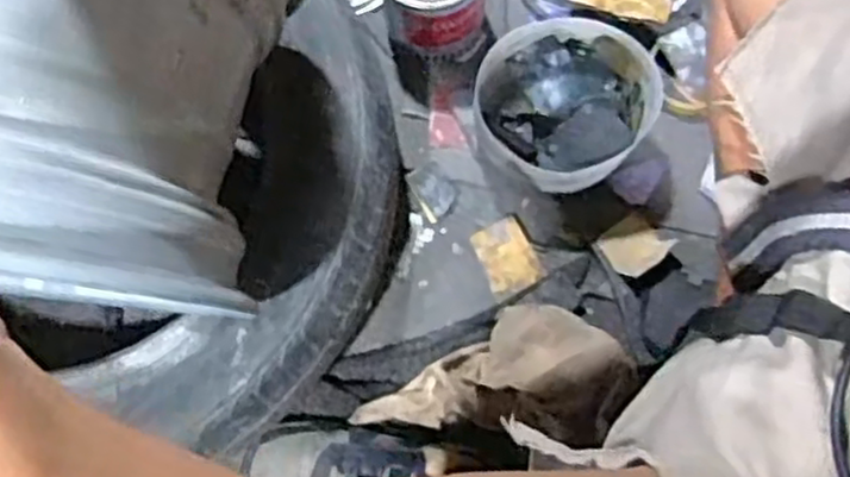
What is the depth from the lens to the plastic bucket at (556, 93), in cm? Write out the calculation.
Opposite edges: (472, 105), (662, 105)
Real span parallel to the image plane ≈ 18.6 cm
Span in the image = 662 - 472 = 190 px
Focal length ≈ 860 px
Depth = focal length · real span / span in the image = 860 · 18.6 / 190 = 84.2 cm
